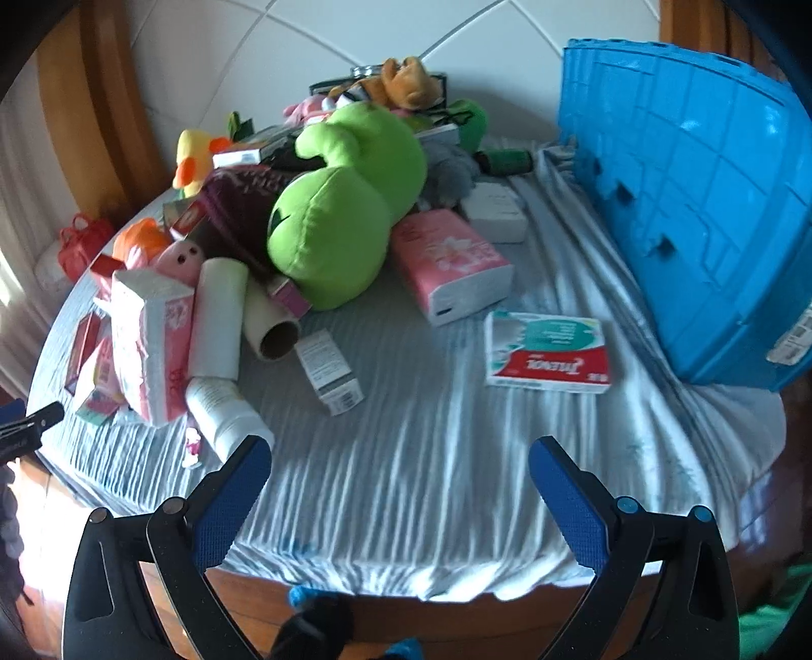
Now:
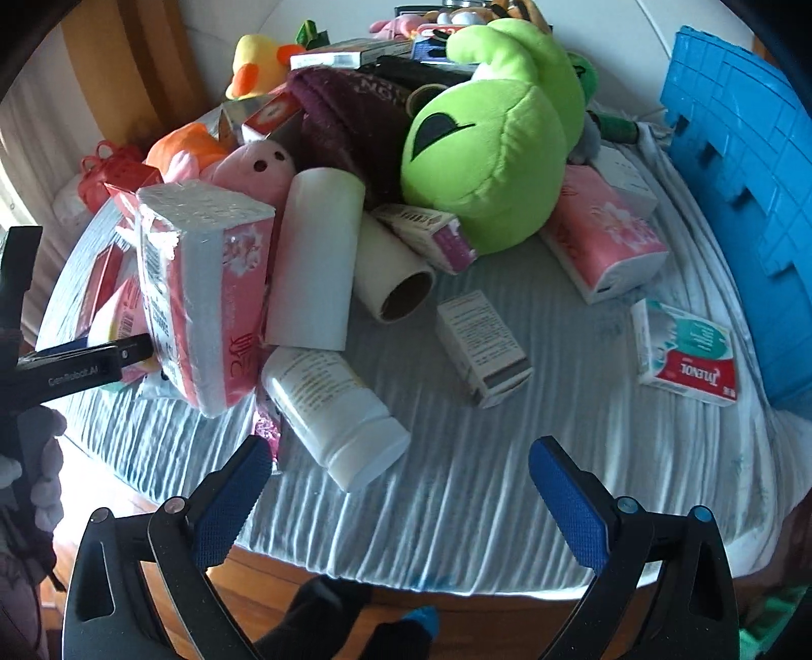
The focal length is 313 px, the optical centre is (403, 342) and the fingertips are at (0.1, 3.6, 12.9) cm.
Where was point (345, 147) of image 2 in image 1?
[233, 239]
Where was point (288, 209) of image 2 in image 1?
[198, 287]
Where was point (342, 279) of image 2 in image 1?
[233, 332]
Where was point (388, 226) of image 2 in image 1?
[265, 290]
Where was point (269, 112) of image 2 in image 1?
[187, 217]
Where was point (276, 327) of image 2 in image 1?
[194, 364]
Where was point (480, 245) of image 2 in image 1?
[317, 297]
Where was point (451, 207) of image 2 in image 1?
[287, 274]
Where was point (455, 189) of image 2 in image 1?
[283, 262]
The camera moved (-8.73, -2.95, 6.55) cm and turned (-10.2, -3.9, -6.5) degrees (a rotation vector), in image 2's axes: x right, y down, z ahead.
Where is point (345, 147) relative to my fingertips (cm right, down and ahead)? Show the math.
Match in image 1: (233, 239)
Lens distortion: too large to triangulate
Depth ≈ 16.2 cm
Right of the camera ≈ -3.5 cm
Down from the camera ≈ -11.8 cm
Offset = (right, down, depth) - fingertips = (-3.5, -11.8, 16.2) - (0.1, 3.6, 12.9) = (-3.6, -15.4, 3.3) cm
Between the fingers? no
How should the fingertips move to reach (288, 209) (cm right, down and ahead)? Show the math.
Match in image 1: (198, 287)
Lens distortion: too large to triangulate
Depth ≈ 15.4 cm
Right of the camera ≈ -6.4 cm
Down from the camera ≈ -7.4 cm
Offset = (right, down, depth) - fingertips = (-6.4, -7.4, 15.4) - (0.1, 3.6, 12.9) = (-6.5, -11.0, 2.5) cm
Between the fingers? no
